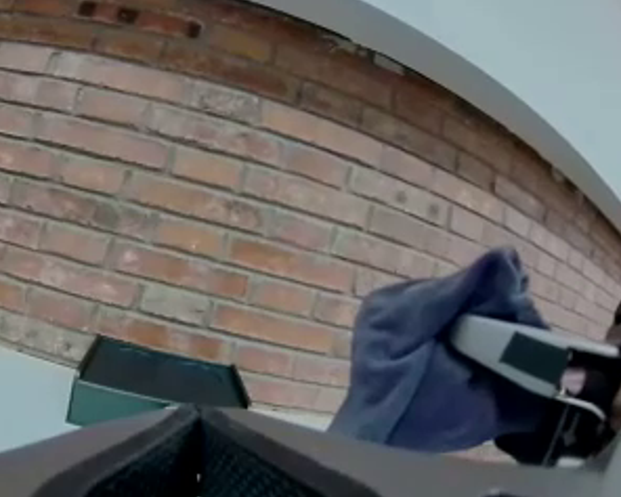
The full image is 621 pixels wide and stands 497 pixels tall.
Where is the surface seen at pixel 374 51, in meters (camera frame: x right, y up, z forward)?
(0.145, 0.382, 0.595)

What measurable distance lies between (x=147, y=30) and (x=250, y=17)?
0.185m

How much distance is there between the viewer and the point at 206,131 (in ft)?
1.592

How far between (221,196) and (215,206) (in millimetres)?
21

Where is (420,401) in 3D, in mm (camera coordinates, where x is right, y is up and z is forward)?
(73, -94, 196)

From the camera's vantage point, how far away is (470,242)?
72.7cm

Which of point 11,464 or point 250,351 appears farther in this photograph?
point 250,351

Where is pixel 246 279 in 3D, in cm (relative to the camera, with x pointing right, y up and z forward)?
(-10.6, -5.4, 53.2)

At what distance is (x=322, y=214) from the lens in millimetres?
576

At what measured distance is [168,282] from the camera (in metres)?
0.480

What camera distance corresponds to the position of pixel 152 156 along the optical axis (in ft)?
1.486

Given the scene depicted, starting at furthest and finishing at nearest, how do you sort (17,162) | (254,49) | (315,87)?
(315,87)
(254,49)
(17,162)

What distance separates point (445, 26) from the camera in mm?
486

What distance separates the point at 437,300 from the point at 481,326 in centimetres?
3.0

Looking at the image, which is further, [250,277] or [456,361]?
[250,277]

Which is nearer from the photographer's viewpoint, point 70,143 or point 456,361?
point 456,361

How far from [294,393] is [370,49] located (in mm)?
680

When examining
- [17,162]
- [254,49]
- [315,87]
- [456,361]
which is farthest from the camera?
[315,87]

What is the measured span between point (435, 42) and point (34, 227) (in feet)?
2.393

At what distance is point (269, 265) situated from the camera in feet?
1.790

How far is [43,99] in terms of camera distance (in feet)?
1.214

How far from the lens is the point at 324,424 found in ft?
1.940

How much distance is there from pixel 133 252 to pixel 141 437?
1.481ft
